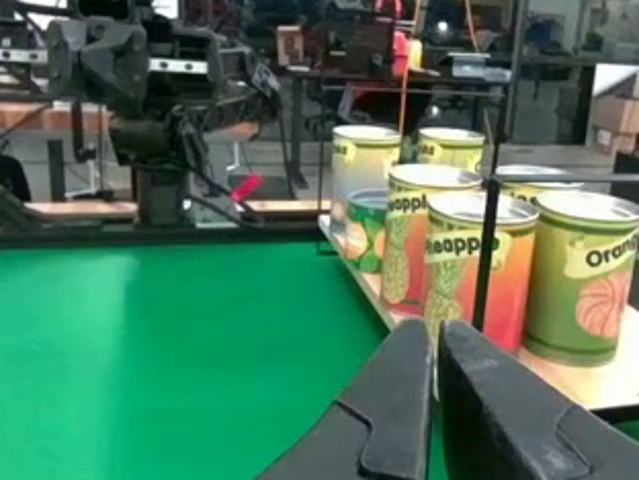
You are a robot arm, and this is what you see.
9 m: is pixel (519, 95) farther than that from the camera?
No.
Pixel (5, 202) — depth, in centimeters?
Roughly 69.9 cm.
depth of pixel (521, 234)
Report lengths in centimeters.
Roughly 36.3 cm.
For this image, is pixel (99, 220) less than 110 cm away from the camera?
Yes.
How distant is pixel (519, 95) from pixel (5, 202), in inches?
Roughly 183.0 in.
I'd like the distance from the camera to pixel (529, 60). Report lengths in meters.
Roughly 4.719 m.
